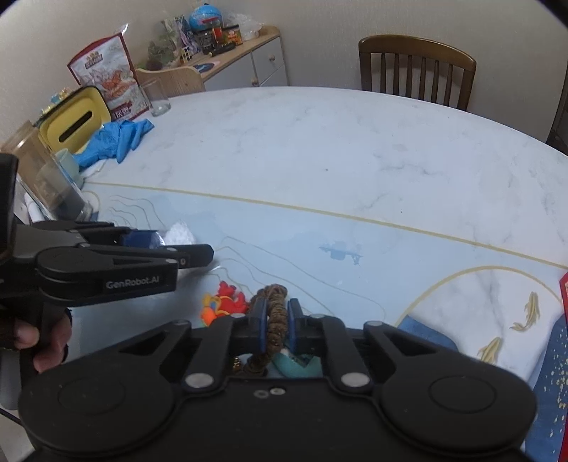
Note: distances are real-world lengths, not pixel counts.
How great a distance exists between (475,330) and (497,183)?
20.2cm

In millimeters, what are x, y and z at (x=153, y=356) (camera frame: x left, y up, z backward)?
(35, -32, -63)

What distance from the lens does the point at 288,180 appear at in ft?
0.94

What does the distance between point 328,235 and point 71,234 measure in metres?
0.21

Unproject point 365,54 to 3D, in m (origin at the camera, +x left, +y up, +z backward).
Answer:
(-0.312, 0.676, -0.737)

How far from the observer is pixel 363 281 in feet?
0.66

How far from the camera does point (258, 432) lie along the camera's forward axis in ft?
0.14

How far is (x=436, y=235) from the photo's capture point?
0.703ft

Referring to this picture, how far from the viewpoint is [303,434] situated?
0.134ft

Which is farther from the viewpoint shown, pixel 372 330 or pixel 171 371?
pixel 372 330

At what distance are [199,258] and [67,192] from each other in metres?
0.26

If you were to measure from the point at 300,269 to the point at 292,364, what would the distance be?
92 mm

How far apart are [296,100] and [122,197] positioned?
32.7 cm

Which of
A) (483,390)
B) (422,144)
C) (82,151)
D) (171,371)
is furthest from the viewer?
(82,151)

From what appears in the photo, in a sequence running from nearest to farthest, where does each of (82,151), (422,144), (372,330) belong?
1. (372,330)
2. (422,144)
3. (82,151)

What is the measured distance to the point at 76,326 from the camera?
0.21 meters

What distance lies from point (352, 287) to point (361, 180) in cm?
12.7

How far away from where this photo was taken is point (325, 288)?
20.5 cm

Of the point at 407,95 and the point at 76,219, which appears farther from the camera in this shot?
the point at 407,95

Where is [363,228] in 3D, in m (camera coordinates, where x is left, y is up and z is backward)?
(-0.078, 0.013, -0.233)

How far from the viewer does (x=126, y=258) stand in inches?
5.41

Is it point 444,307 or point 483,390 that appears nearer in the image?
point 483,390

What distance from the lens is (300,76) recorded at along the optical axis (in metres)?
1.00
